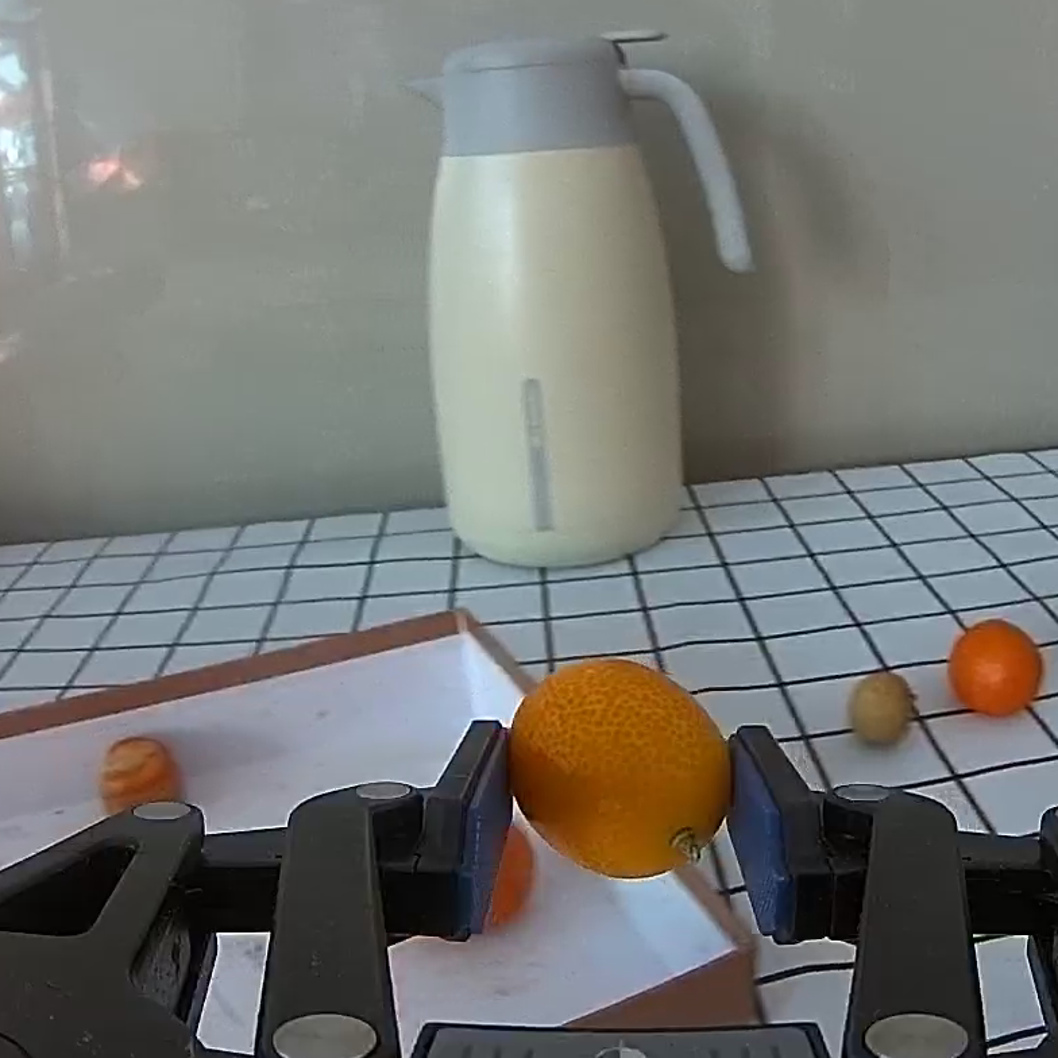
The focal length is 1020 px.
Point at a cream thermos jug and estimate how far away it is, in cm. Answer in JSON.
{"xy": [552, 328], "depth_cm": 49.9}
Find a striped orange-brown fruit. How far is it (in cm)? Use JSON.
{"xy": [139, 773], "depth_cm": 33.3}
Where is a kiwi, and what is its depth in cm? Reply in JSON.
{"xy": [881, 707], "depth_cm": 37.0}
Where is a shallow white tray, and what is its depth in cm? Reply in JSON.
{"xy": [300, 722], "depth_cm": 38.2}
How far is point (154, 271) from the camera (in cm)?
60.5
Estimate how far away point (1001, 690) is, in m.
0.376
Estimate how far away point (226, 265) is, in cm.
61.0
